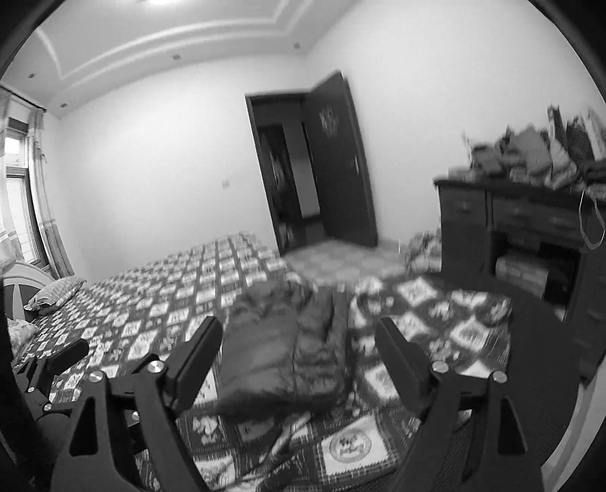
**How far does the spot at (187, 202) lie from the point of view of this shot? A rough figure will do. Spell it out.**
Two hundred twenty-five centimetres

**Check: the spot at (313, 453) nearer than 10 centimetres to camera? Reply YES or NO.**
NO

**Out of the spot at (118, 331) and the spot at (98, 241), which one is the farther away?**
The spot at (98, 241)

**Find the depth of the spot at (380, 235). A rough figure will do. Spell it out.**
Two hundred thirty-six centimetres

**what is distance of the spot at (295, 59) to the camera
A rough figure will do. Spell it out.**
Two hundred twenty-seven centimetres

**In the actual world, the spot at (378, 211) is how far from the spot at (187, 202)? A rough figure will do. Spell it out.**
Two hundred three centimetres

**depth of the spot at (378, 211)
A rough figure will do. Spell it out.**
Two hundred twenty-nine centimetres

